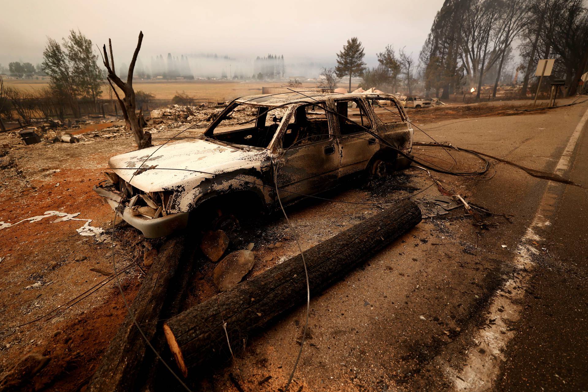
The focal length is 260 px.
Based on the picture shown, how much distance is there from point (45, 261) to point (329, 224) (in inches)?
140

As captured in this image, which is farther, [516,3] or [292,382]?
[516,3]

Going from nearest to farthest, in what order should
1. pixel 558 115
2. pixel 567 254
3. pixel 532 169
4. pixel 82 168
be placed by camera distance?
pixel 567 254, pixel 532 169, pixel 82 168, pixel 558 115

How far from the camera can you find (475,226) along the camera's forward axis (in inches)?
141

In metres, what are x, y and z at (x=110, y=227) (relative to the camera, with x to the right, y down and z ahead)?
(-2.68, 0.45, 3.77)

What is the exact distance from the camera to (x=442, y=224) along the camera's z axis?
12.1ft

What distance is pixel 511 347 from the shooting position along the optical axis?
194cm

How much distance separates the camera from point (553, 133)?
8.96 meters

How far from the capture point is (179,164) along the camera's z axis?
9.46 ft

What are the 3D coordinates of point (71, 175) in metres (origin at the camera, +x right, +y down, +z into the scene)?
(-5.40, -0.50, 6.26)

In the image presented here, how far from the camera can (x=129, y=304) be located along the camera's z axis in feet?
8.04

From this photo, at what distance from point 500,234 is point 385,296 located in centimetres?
210

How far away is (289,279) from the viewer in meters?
2.27

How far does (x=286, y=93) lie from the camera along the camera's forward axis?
13.5ft

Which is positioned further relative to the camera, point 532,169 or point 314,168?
point 532,169

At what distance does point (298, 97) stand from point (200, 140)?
1.61 meters

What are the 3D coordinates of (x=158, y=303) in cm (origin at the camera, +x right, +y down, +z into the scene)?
(-112, 89, 213)

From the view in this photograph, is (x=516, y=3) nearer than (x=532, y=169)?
No

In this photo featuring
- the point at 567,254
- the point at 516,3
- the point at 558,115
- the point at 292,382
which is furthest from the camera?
the point at 516,3

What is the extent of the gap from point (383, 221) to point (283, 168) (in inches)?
55.4

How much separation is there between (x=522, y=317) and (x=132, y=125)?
6.95m

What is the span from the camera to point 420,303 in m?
2.37

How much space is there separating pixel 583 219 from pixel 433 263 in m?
2.63
